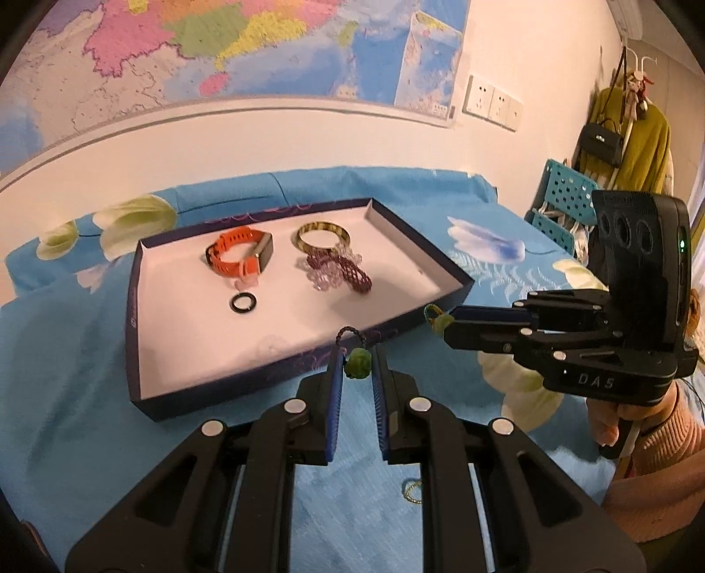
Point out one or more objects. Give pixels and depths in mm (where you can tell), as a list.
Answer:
- green bead charm [358,369]: 122 mm
- greenish bangle [322,236]
- flowered blue cloth [66,397]
- peach sleeve [652,467]
- black ring [243,303]
- purple bracelet [348,269]

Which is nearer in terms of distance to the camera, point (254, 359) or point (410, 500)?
point (410, 500)

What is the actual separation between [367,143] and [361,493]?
44.4 cm

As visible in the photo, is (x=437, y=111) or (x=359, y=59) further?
(x=437, y=111)

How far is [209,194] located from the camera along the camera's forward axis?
0.989ft

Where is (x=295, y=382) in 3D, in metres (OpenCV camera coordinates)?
(-0.041, 0.068, 0.176)

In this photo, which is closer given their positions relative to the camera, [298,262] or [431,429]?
[431,429]

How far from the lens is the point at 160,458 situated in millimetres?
109

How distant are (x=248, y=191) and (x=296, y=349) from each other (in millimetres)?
236

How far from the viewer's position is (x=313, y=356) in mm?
170

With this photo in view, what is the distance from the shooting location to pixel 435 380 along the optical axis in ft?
0.641

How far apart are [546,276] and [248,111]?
48.6 cm

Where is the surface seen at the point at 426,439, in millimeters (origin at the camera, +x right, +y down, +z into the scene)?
(21, 45, 67)

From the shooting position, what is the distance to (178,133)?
0.243m

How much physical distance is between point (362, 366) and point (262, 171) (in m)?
0.322

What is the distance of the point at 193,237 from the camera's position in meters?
0.251

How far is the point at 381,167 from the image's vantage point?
0.436 m

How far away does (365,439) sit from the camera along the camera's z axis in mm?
153
